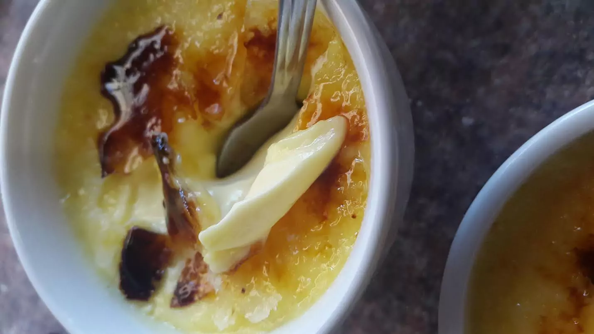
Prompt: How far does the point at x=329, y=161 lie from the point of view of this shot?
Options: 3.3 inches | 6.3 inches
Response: 6.3 inches

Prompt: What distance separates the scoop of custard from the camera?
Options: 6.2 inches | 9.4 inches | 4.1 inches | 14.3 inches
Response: 6.2 inches

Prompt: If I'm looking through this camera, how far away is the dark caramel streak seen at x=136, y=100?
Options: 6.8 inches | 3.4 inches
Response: 6.8 inches

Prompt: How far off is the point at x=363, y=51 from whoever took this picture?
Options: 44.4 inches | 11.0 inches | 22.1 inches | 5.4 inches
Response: 5.4 inches

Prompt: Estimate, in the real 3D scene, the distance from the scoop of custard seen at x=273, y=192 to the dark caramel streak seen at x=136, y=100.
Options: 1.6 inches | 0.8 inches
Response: 1.6 inches

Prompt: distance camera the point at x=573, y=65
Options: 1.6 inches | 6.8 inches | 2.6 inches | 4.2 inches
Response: 6.8 inches

